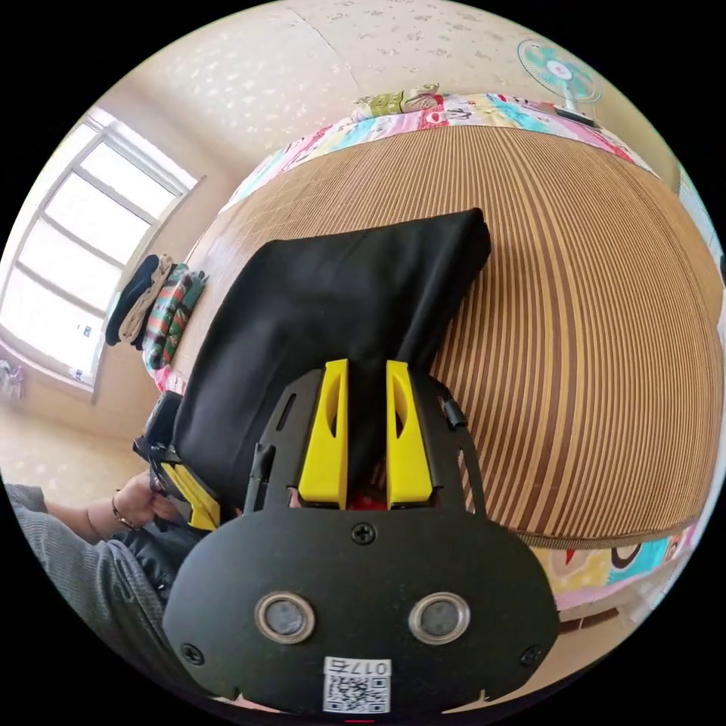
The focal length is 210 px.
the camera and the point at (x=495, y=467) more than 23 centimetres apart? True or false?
False
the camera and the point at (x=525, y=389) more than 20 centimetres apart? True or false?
False
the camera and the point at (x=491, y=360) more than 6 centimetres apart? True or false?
True
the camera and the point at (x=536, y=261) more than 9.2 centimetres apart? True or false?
True
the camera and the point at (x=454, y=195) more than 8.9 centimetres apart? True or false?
True
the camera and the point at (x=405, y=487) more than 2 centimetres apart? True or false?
True
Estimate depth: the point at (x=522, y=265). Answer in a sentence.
That's 15 centimetres.
